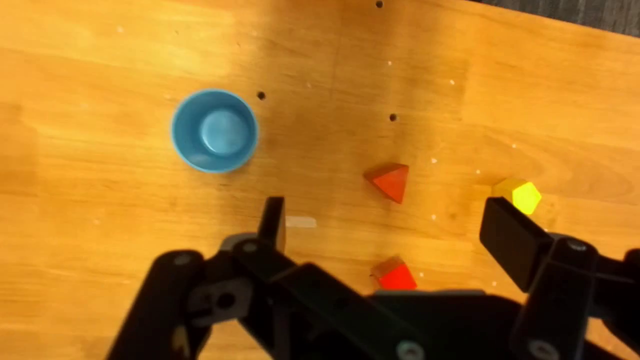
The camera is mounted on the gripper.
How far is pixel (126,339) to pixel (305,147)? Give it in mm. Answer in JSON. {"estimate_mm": 389}
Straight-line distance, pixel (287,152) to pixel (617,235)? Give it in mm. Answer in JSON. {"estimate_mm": 489}
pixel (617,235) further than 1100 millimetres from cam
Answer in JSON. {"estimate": false}
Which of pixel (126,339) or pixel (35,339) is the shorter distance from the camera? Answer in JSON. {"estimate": "pixel (126,339)"}
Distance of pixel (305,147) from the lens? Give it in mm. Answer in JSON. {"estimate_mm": 459}
